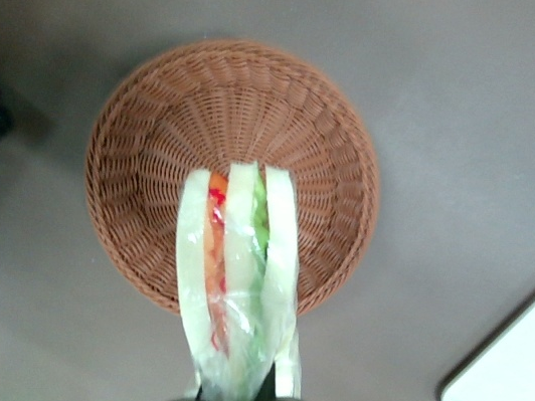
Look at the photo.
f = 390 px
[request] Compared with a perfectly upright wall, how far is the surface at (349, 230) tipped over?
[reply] 28°
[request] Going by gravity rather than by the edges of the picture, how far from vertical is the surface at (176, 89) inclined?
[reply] 30°
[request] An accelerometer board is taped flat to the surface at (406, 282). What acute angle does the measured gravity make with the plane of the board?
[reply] 90°
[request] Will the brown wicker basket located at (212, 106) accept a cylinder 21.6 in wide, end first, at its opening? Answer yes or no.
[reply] no
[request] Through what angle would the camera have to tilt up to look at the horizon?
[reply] 76°
